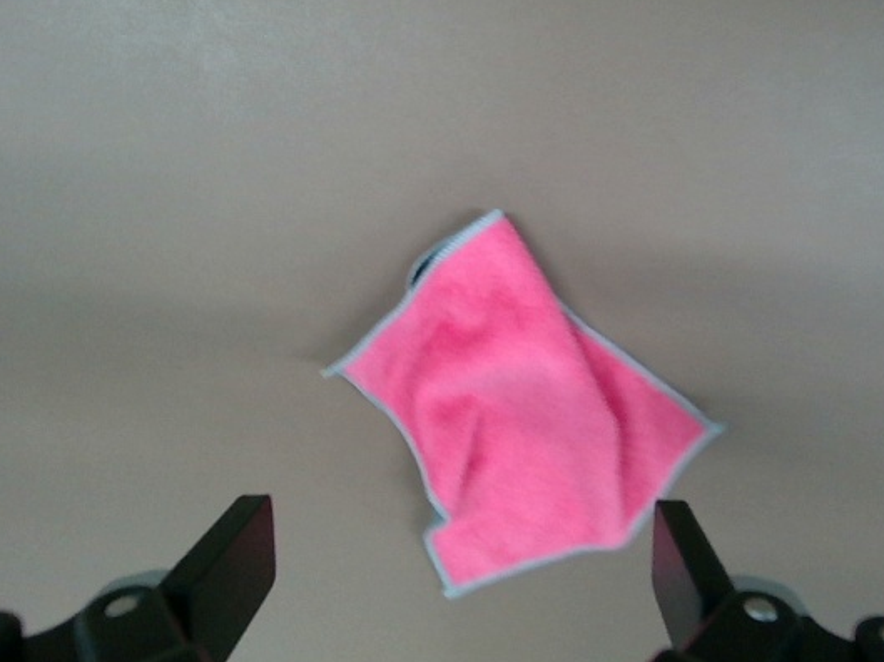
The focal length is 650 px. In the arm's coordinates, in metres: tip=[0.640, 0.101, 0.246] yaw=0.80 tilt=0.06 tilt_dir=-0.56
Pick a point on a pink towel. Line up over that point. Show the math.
Pink towel: pixel (547, 442)
Going straight down, the gripper lands at: (485, 313)
Error right in the picture ≈ 0.038 m
Error up in the picture ≈ -0.090 m
Picture right, in the arm's axes = (cos(yaw), sin(yaw)) = (cos(0.80), sin(0.80)) = (0.697, 0.717)
Picture up, in the arm's axes = (-sin(yaw), cos(yaw)) = (-0.717, 0.697)
Move = error right × picture right + error up × picture up = 0.038 × (0.697, 0.717) + (-0.090) × (-0.717, 0.697) = (0.091, -0.035) m
Target = tip + move = (0.640, 0.101) + (0.091, -0.035) = (0.731, 0.066) m
Distance to move = √(0.091² + (-0.035)²) = 0.097 m
Lined up already (within 0.02 m)? 0.097 ≥ 0.02, so no
